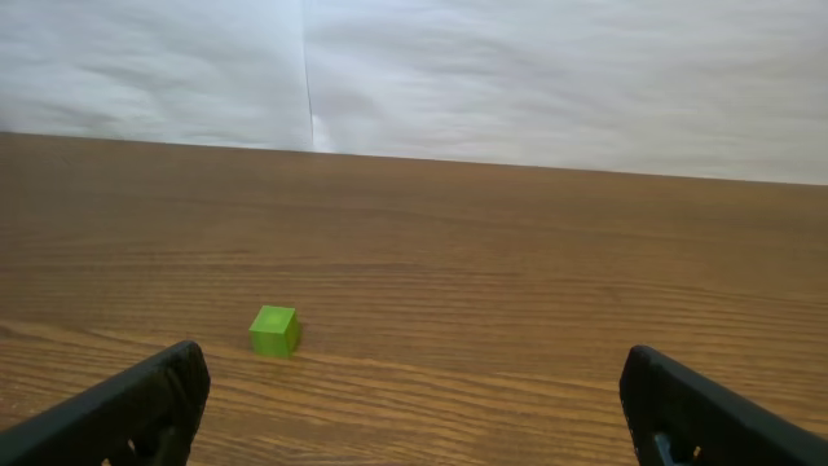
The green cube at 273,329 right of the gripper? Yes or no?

No

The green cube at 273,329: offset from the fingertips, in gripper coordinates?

Left: 104 mm, down: 131 mm, forward: 164 mm

